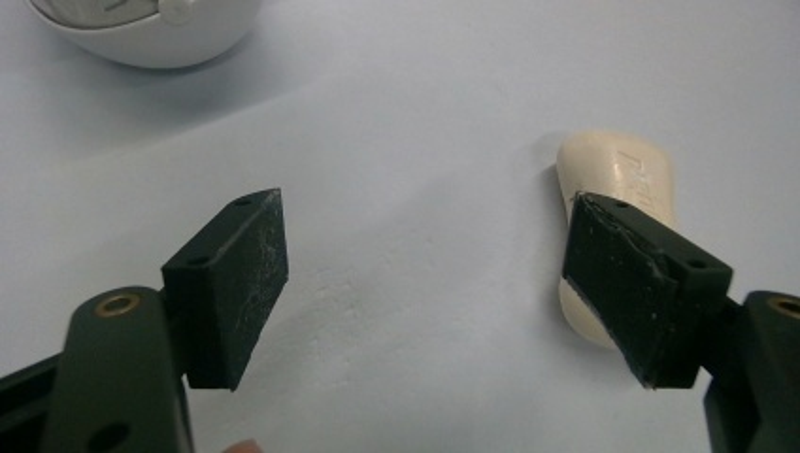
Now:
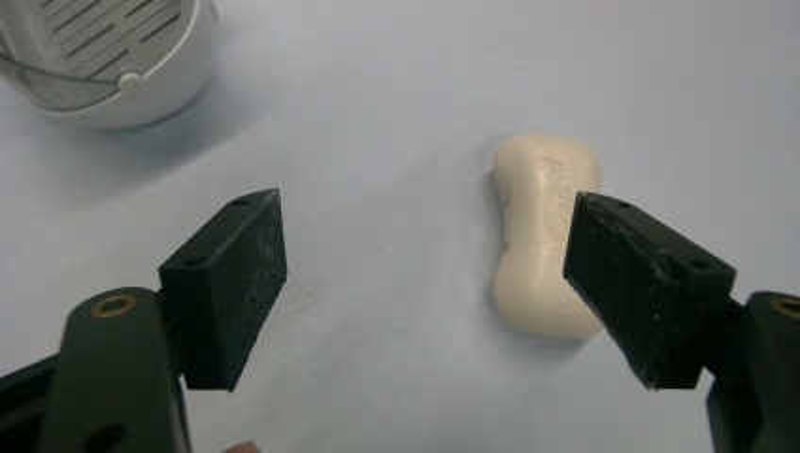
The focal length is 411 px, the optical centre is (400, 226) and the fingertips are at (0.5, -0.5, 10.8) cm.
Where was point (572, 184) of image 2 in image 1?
[651, 182]
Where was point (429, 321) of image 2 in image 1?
[482, 324]
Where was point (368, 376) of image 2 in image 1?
[411, 383]
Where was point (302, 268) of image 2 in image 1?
[340, 252]
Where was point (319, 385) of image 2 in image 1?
[353, 390]
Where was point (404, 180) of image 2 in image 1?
[457, 167]
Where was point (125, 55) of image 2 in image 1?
out of view
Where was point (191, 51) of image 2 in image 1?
out of view
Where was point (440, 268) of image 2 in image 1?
[495, 266]
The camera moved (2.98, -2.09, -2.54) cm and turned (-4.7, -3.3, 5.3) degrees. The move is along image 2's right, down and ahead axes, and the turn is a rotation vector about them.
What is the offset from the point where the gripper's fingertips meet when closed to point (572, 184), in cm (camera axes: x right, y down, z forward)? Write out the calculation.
Match in image 1: (651, 182)
Lens distortion: small
Corrected for the turn = (651, 182) rotated by (4.7, 3.3, -5.3) degrees = (682, 120)
Shift in x = 682 − 572 = 110 px
Pixels from centre = 682 − 400 = 282 px
Depth = (focal length × move right − pixels from centre × move ahead) / shift = (411 × 2.98 − 282 × (-2.54)) / 110 = (1224.78 − (-716.28)) / 110 = 1941.06 / 110 = 17.6 cm
Right of the camera = (x − centre x) × depth / focal length = (572 − 400) × 17.6 / 411 = 7.4 cm
Down from the camera = (y − centre y) × depth / focal length = (184 − 226) × 17.6 / 411 = -1.8 cm
From the fingertips = (right, down, depth) − fingertips = (7.4, -1.8, 17.6) − (0.5, -0.5, 10.8) = (6.9, -1.3, 6.8) cm
Would the fingertips close on that exact spot? no
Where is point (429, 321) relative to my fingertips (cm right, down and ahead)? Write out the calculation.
Match in image 1: (482, 324)
Lens distortion: small
Corrected for the turn = (482, 324) rotated by (4.7, 3.3, -5.3) degrees = (513, 281)
Shift in x = 513 − 429 = 84 px
Pixels from centre = 513 − 400 = 113 px
Depth = (focal length × move right − pixels from centre × move ahead) / shift = (411 × 2.98 − 113 × (-2.54)) / 84 = (1224.78 − (-287.02)) / 84 = 1511.8 / 84 = 18.0 cm
Right of the camera = (x − centre x) × depth / focal length = (429 − 400) × 18.0 / 411 = 1.3 cm
Down from the camera = (y − centre y) × depth / focal length = (321 − 226) × 18.0 / 411 = 4.2 cm
From the fingertips = (right, down, depth) − fingertips = (1.3, 4.2, 18.0) − (0.5, -0.5, 10.8) = (0.8, 4.7, 7.2) cm
Would the fingertips close on that exact spot? no
